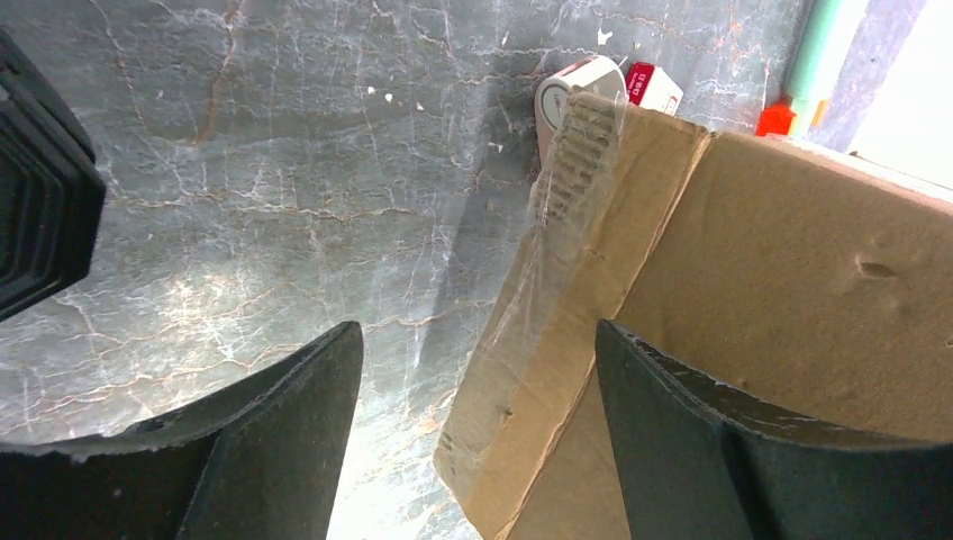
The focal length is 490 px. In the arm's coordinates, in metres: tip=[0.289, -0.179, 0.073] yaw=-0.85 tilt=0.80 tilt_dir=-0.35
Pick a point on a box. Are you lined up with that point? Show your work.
Box: at (762, 253)
Spot straight below the gripper: (368, 257)
Offset right in the picture ≈ 0.046 m
Offset up in the picture ≈ 0.033 m
Picture right, in the arm's axes = (cos(yaw), sin(yaw)) = (cos(-0.85), sin(-0.85)) = (0.660, -0.751)
Picture up, in the arm's axes = (-sin(yaw), cos(yaw)) = (0.751, 0.660)
Move = offset right * picture right + offset up * picture up = 0.046 * (0.660, -0.751) + 0.033 * (0.751, 0.660) = (0.055, -0.013) m
Goal = tip + move = (0.289, -0.179) + (0.055, -0.013) = (0.344, -0.192) m
Length of the move = sqrt(0.055^2 + (-0.013)^2) = 0.057 m
Lined up (within 0.02 m)? 0.057 >= 0.02, so no
